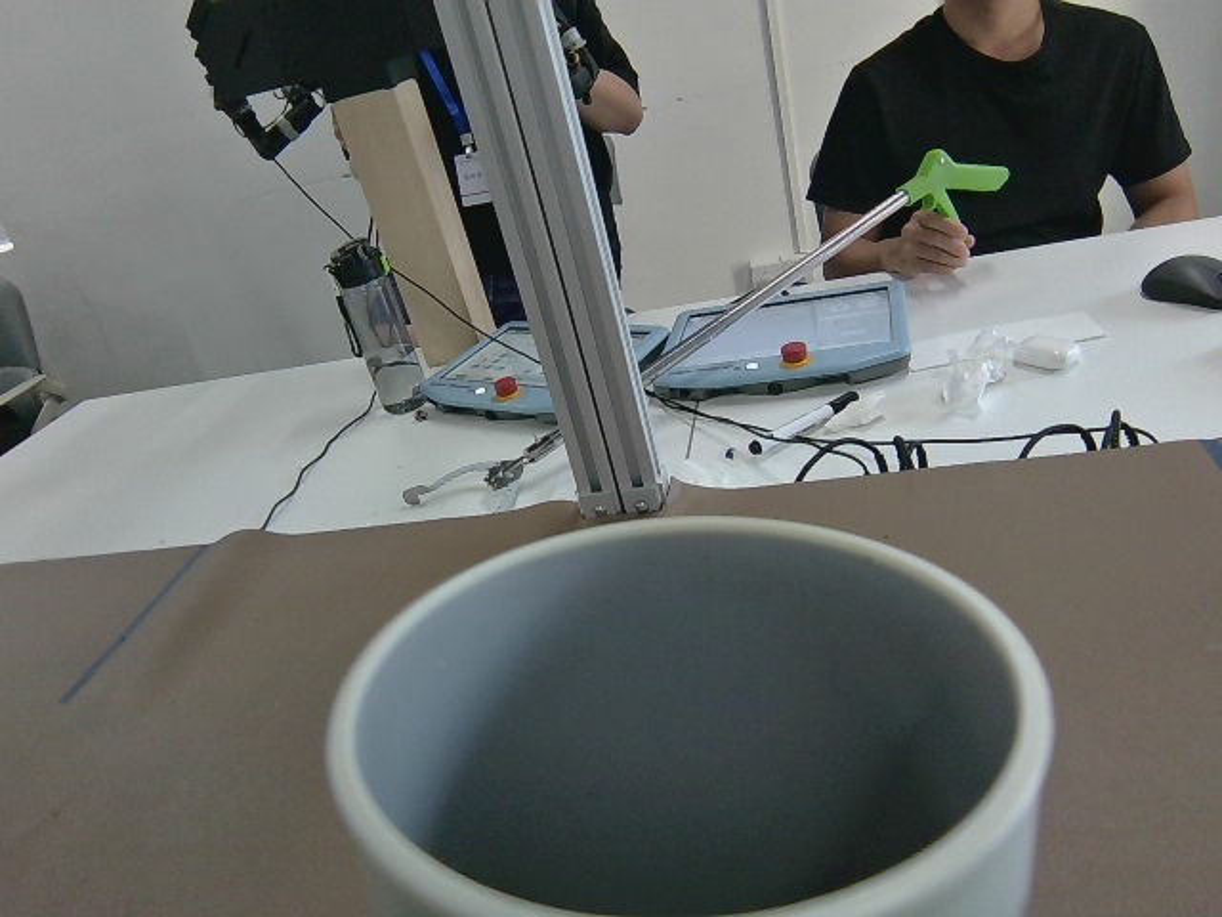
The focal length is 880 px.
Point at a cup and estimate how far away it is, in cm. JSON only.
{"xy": [711, 715], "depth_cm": 15.3}
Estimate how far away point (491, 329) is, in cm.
138.2
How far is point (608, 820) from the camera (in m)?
0.155
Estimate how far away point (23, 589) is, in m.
0.804
